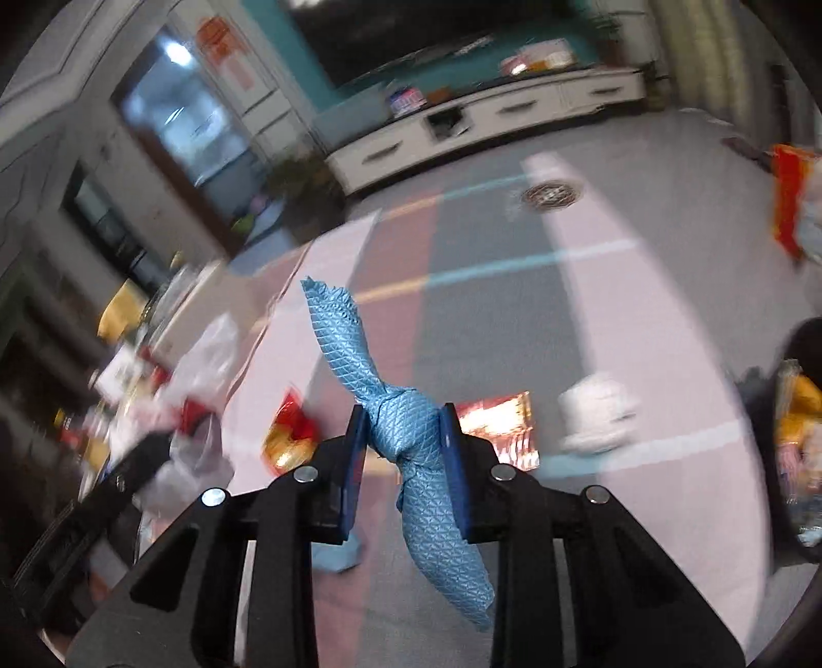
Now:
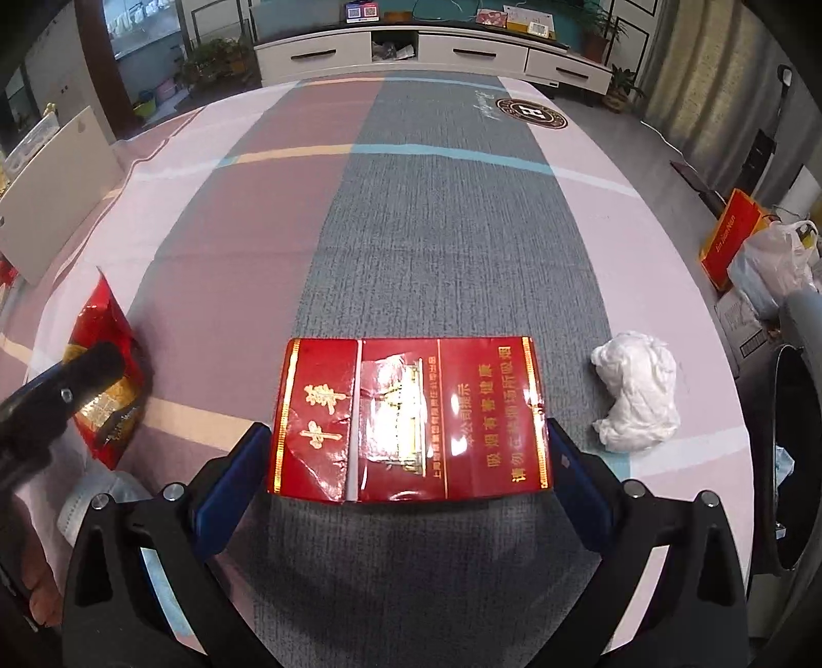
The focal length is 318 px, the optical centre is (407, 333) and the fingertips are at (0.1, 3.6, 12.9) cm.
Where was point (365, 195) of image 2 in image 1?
[436, 319]
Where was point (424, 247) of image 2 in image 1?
[472, 348]
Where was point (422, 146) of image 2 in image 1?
[468, 267]
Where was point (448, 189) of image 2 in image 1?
[487, 301]
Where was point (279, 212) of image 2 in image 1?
[388, 339]
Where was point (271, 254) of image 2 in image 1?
[388, 367]
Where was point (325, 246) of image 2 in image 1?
[418, 359]
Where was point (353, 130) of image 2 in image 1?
[423, 263]
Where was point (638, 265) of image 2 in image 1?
[626, 315]
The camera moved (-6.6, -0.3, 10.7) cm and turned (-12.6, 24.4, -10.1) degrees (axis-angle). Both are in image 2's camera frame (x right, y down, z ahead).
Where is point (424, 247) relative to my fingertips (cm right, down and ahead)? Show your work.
Same point in image 1: (472, 348)
Lens distortion: small
With the camera's turn undone = (472, 348) rotated by (12.6, -24.4, 10.1) degrees = (337, 276)
Disparity in x = 337 - 424 = -87 px
Pixels from centre = 337 - 407 = -70 px
Depth = (focal length * move right - pixels from centre * move ahead) / disparity = (318 * (-6.6) - (-70) * 10.7) / (-87) = (-2098.8 - (-749)) / (-87) = -1349.8 / (-87) = 15.5 cm
Right of the camera = (x - centre x) * depth / focal length = (424 - 407) * 15.5 / 318 = 0.8 cm
Down from the camera = (y - centre y) * depth / focal length = (247 - 333) * 15.5 / 318 = -4.2 cm
Offset = (right, down, depth) - fingertips = (0.8, -4.2, 15.5) - (0.1, 3.6, 12.9) = (0.7, -7.8, 2.6) cm
Between the fingers? no
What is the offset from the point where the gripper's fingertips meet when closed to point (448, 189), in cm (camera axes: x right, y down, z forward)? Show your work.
Same point in image 1: (487, 301)
Lens distortion: small
With the camera's turn undone = (487, 301) rotated by (12.6, -24.4, 10.1) degrees = (361, 231)
Disparity in x = 361 - 448 = -87 px
Pixels from centre = 361 - 407 = -46 px
Depth = (focal length * move right - pixels from centre * move ahead) / disparity = (318 * (-6.6) - (-46) * 10.7) / (-87) = (-2098.8 - (-492.2)) / (-87) = -1606.6 / (-87) = 18.5 cm
Right of the camera: about 2.6 cm
Down from the camera: about -9.1 cm
Offset = (right, down, depth) - fingertips = (2.6, -9.1, 18.5) - (0.1, 3.6, 12.9) = (2.5, -12.7, 5.6) cm
Between the fingers? no
